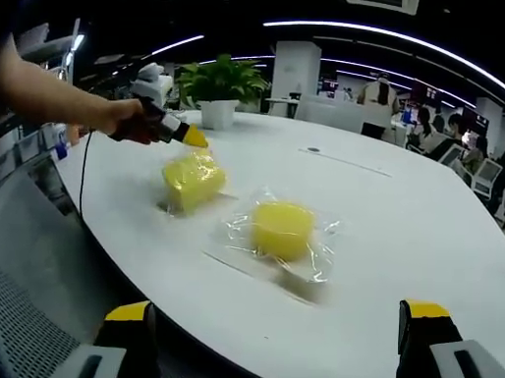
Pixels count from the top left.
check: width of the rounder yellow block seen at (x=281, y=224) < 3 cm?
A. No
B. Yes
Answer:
A
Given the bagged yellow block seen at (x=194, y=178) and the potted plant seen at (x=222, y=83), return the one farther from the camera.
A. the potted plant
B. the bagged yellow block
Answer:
A
